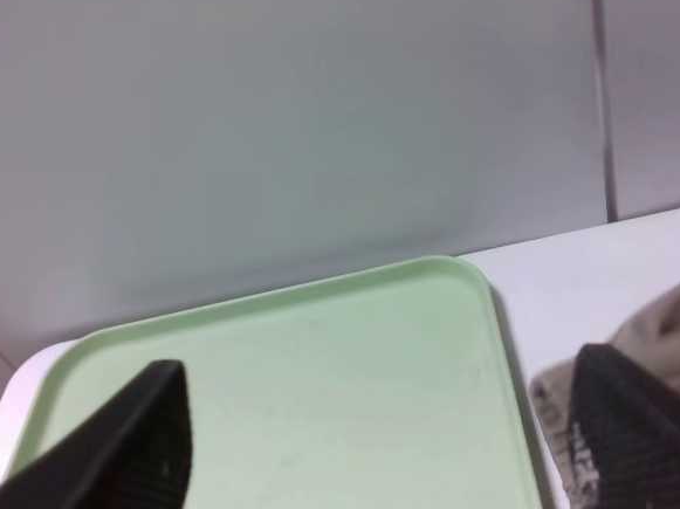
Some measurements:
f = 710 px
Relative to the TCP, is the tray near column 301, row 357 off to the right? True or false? false
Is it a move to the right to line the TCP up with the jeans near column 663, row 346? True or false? true
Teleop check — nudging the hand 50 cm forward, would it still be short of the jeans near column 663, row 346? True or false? false
